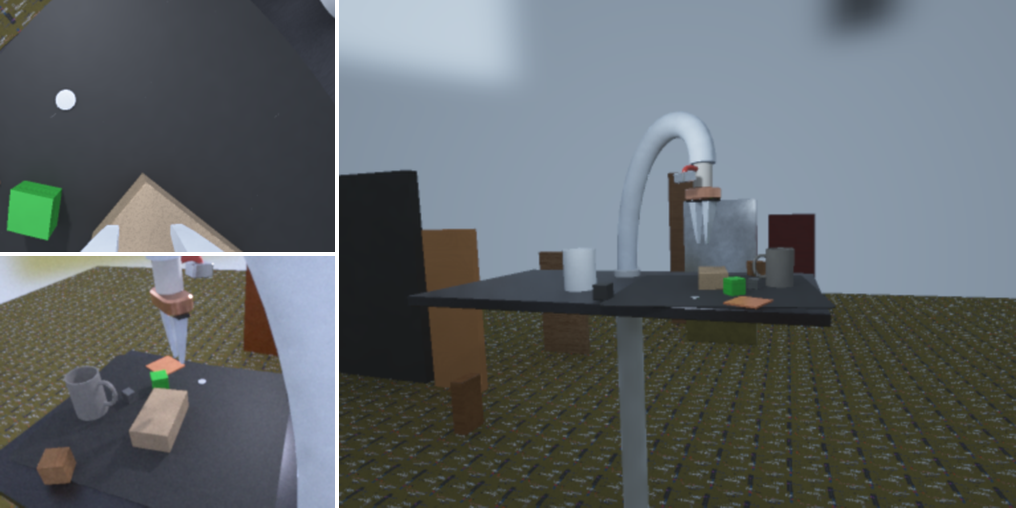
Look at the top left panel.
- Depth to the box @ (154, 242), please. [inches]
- Its depth is about 9.2 in.
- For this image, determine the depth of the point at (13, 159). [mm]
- Maybe 254 mm.
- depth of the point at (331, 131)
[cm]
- Approximately 30.7 cm.
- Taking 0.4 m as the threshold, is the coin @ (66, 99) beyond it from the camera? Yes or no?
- no
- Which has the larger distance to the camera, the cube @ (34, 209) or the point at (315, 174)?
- the point at (315, 174)
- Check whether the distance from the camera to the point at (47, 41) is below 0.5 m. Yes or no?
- yes
